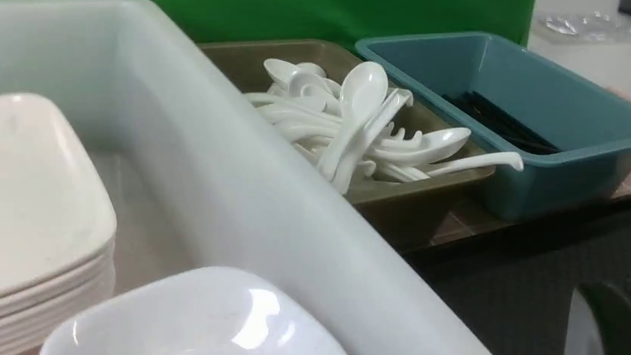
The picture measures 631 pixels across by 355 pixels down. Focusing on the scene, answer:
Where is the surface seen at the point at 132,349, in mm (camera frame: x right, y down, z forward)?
(-87, 82, 338)

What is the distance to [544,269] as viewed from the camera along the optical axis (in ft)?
1.93

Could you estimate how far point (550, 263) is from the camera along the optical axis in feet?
1.96

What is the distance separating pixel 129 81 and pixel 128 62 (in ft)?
0.06

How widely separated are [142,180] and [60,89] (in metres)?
0.10

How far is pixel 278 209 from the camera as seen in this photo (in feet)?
1.31

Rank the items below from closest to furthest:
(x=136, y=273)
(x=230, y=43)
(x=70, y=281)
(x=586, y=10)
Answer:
(x=70, y=281) → (x=136, y=273) → (x=230, y=43) → (x=586, y=10)

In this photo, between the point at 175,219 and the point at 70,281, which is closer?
the point at 70,281

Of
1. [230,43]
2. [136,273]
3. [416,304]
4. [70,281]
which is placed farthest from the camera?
[230,43]

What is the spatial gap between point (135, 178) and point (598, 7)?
120.6 centimetres

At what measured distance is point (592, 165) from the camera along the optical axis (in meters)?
0.63

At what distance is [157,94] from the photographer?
21.80 inches

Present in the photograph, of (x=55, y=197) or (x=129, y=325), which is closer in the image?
(x=129, y=325)

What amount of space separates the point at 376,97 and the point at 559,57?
663 mm

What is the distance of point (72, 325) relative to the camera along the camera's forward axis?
0.32 meters

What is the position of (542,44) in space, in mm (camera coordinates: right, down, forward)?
(397, -233, 1160)

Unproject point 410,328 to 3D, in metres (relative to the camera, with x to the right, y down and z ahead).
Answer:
(0.043, 0.067, 0.303)

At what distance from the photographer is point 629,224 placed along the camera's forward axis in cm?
67.4

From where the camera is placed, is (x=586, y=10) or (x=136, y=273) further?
(x=586, y=10)

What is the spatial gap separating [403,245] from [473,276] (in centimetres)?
6.3

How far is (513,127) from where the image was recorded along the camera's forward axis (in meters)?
0.83

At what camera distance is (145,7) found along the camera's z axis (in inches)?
23.39

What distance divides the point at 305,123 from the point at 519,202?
8.69 inches
